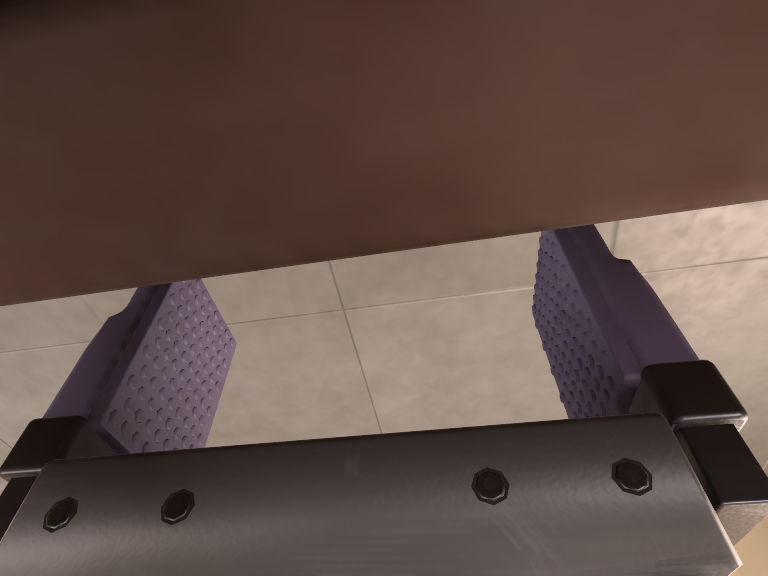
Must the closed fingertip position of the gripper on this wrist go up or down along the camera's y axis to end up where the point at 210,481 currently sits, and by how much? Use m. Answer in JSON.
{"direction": "down", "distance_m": 0.029}

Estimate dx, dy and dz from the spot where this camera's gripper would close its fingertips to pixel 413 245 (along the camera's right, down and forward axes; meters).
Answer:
(0.009, -0.006, -0.055)

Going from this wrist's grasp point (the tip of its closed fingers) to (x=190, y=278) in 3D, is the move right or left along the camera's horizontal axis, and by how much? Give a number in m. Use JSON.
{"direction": "left", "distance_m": 0.032}

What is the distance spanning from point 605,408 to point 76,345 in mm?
1362

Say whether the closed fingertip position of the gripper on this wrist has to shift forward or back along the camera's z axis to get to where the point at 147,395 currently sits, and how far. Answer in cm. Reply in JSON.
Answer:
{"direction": "back", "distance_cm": 3.3}

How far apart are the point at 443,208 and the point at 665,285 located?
1.126 metres

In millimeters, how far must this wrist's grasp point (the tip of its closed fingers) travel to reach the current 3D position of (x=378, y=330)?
983

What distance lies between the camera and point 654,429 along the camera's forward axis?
6.1 cm

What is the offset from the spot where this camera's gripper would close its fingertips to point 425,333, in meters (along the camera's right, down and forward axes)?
(0.106, 0.113, 0.981)

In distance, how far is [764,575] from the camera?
141.9 centimetres

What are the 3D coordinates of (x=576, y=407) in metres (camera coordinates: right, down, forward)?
(0.044, 0.027, 0.102)

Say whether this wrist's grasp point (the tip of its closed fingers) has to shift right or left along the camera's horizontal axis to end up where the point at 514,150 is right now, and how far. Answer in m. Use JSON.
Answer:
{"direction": "right", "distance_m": 0.023}

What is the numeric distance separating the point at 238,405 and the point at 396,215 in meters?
1.349

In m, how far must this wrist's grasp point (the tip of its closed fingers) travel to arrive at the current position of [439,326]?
0.980

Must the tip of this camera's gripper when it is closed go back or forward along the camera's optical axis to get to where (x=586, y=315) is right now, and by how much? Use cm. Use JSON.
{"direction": "back", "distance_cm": 4.0}

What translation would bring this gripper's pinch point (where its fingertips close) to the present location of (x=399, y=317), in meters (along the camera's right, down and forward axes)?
(0.041, 0.072, 0.949)

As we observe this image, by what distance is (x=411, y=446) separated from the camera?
65 mm

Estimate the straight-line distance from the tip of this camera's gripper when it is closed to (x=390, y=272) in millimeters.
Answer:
867

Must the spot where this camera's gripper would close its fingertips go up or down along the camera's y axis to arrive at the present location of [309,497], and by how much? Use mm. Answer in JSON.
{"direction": "down", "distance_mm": 29}

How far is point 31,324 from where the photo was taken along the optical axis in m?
1.112
